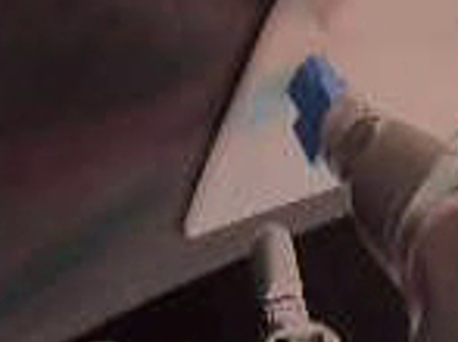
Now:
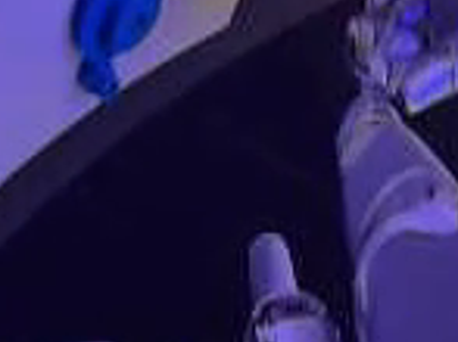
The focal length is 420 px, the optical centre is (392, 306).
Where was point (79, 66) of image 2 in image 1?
out of view
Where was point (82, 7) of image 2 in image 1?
out of view
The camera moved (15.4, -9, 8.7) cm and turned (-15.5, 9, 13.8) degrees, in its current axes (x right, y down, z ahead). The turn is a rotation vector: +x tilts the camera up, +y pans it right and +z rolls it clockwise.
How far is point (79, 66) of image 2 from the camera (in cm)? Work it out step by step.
In image 1: out of view, so can't triangulate
Depth by eye ≈ 19.0 cm
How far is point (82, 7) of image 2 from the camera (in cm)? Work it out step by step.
In image 1: out of view, so can't triangulate
Depth by eye ≈ 15.6 cm
